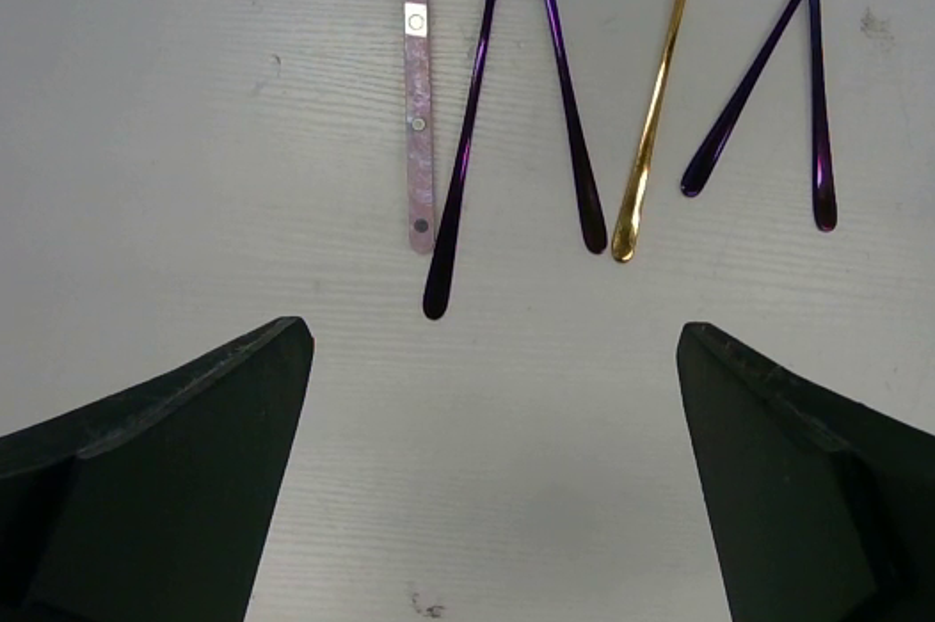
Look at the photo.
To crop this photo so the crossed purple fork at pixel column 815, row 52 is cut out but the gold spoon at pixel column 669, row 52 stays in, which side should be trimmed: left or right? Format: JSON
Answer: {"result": "right"}
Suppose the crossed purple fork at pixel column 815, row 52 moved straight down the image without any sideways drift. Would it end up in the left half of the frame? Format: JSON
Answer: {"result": "no"}
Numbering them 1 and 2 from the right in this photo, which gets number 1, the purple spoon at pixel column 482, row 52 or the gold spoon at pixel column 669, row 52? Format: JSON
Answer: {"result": "the gold spoon"}
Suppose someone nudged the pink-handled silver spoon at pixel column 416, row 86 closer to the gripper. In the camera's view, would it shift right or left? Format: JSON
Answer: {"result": "right"}
